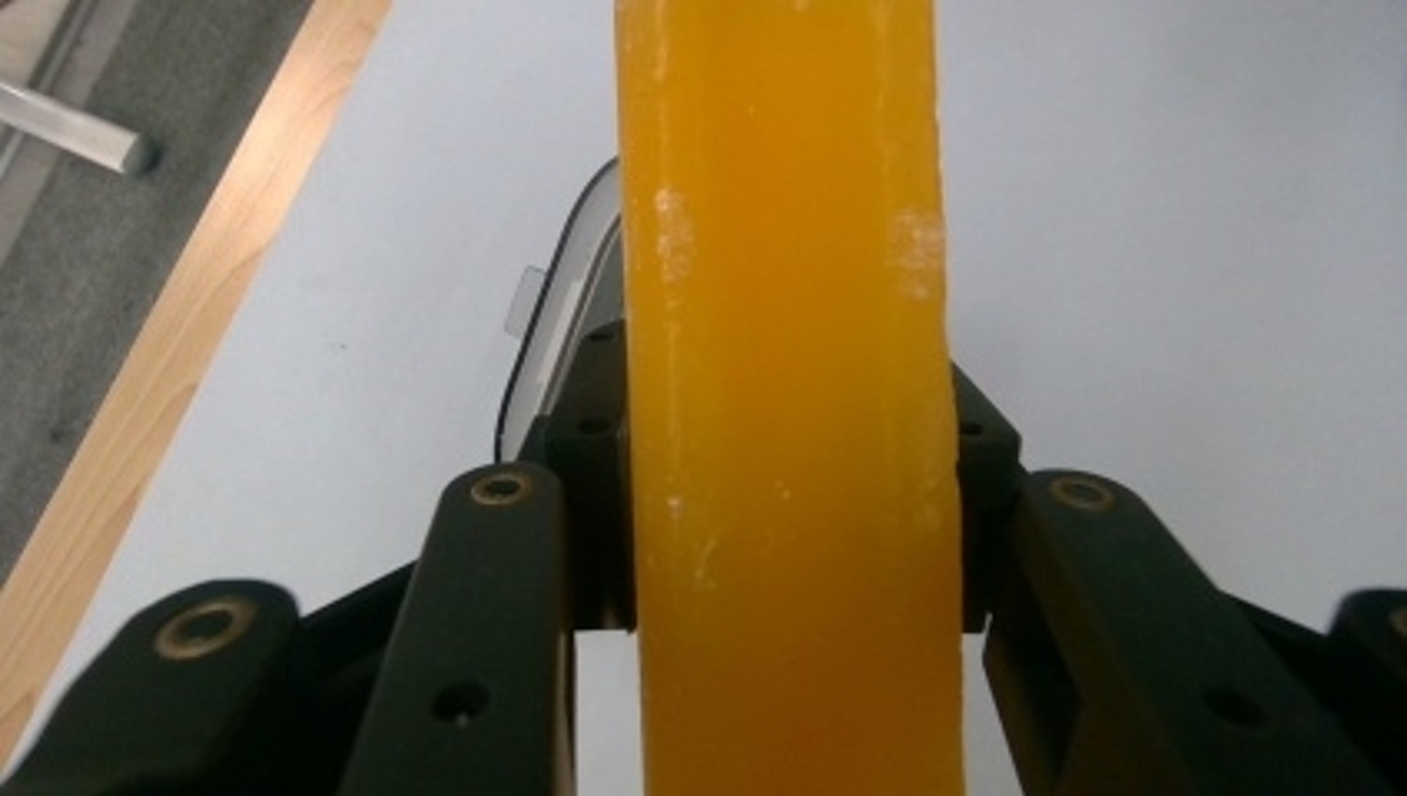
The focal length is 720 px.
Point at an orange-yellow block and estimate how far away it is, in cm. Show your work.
Position in the image: (794, 426)
Edge pixels: (630, 403), (952, 391)
Span in pixels = sqrt((952 - 630)^2 + (403 - 391)^2) = 322 px
Real span ≈ 3.5 cm
Depth = focal length * real span / span in pixels = 720 * 3.5 / 322 = 7.8 cm
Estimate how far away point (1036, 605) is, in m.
0.073
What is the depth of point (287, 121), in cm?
34.3
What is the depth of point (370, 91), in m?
0.311
